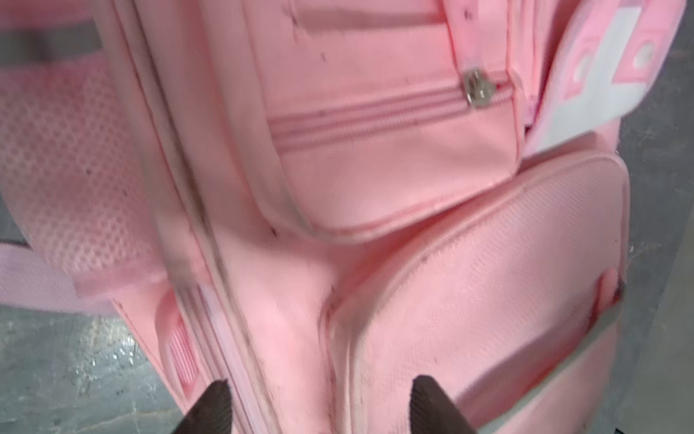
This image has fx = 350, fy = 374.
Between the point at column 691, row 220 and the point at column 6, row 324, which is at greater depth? point at column 691, row 220
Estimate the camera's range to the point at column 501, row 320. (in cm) 16.5
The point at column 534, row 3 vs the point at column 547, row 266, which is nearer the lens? point at column 534, row 3
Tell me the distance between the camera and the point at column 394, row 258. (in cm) 11.8
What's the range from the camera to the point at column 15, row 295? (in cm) 14.5
